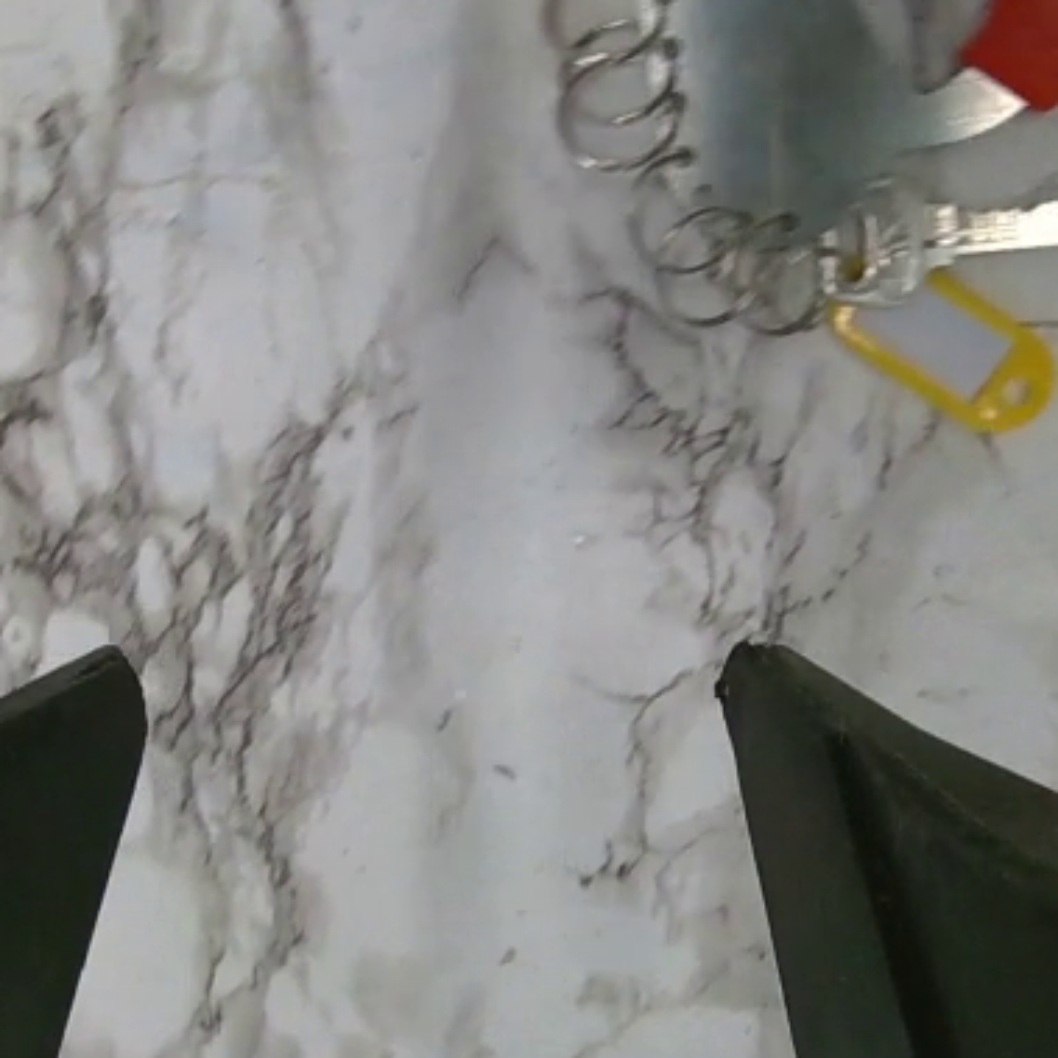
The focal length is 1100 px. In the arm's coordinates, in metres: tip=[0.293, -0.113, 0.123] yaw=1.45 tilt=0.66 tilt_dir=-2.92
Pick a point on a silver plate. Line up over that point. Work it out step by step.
Silver plate: pixel (802, 113)
Where the gripper would land: (567, 500)
Offset right in the picture ≈ 0.045 m
Offset up in the picture ≈ 0.082 m
Picture right, in the arm's axes = (cos(yaw), sin(yaw)) = (cos(1.45), sin(1.45)) = (0.121, 0.993)
Picture up, in the arm's axes = (-sin(yaw), cos(yaw)) = (-0.993, 0.121)
Move = offset right * picture right + offset up * picture up = 0.045 * (0.121, 0.993) + 0.082 * (-0.993, 0.121) = (-0.076, 0.055) m
Goal = tip + move = (0.293, -0.113) + (-0.076, 0.055) = (0.217, -0.058) m
Length of the move = sqrt((-0.076)^2 + 0.055^2) = 0.094 m
Already lined up (within 0.02 m)? 0.094 >= 0.02, so no
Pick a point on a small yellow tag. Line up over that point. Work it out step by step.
Small yellow tag: pixel (984, 367)
Where the gripper would land: (567, 500)
Offset right in the picture ≈ 0.085 m
Offset up in the picture ≈ 0.032 m
Picture right, in the arm's axes = (cos(yaw), sin(yaw)) = (cos(1.45), sin(1.45)) = (0.121, 0.993)
Picture up, in the arm's axes = (-sin(yaw), cos(yaw)) = (-0.993, 0.121)
Move = offset right * picture right + offset up * picture up = 0.085 * (0.121, 0.993) + 0.032 * (-0.993, 0.121) = (-0.021, 0.088) m
Goal = tip + move = (0.293, -0.113) + (-0.021, 0.088) = (0.272, -0.025) m
Length of the move = sqrt((-0.021)^2 + 0.088^2) = 0.090 m
Already lined up (within 0.02 m)? 0.090 >= 0.02, so no
